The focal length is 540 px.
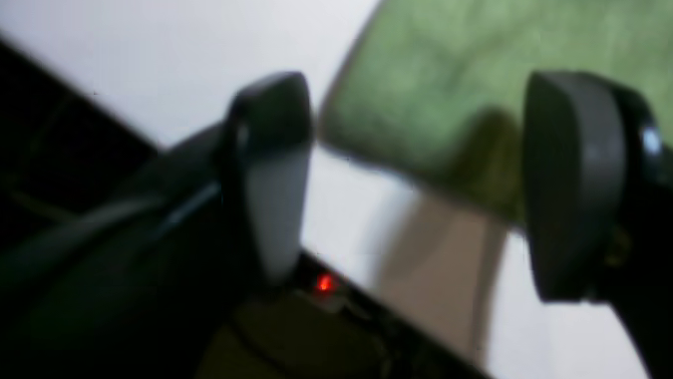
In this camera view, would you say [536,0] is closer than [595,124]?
No

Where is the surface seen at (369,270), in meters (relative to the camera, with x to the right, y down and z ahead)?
(0.009, 0.020, 0.137)

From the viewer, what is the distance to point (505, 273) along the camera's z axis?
13.7 centimetres

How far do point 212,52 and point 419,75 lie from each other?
0.163 ft

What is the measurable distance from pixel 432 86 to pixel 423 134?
1.2 centimetres

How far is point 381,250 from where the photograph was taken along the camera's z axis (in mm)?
137

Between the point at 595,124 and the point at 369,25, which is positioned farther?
the point at 369,25

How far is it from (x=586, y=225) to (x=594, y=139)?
14 mm

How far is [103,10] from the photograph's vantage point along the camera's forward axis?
0.131 m

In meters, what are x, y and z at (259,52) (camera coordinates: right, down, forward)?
(-0.018, -0.033, 0.132)

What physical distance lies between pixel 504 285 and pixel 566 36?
0.228 feet

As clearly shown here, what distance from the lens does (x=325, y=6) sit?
132 millimetres

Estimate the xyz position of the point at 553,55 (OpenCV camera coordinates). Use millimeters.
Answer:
(59, -36, 138)

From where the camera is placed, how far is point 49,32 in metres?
0.132

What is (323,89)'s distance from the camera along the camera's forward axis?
0.435 feet

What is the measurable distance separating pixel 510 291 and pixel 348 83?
67 millimetres

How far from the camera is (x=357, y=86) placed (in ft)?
0.434

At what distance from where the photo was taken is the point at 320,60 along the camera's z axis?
0.132m

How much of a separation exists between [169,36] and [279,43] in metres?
0.025

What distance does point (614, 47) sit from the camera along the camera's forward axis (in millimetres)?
140
